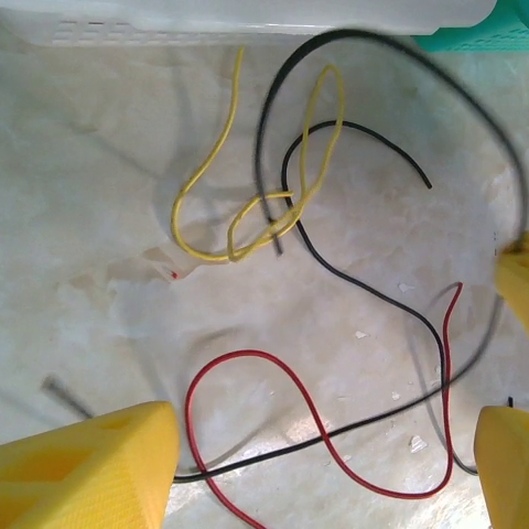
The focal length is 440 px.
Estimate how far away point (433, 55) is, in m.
0.35
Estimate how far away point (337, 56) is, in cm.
30.2
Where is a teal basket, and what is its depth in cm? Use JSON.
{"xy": [520, 24], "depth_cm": 25.3}
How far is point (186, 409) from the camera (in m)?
0.23
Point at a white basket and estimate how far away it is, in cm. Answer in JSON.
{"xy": [136, 21], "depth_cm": 13.3}
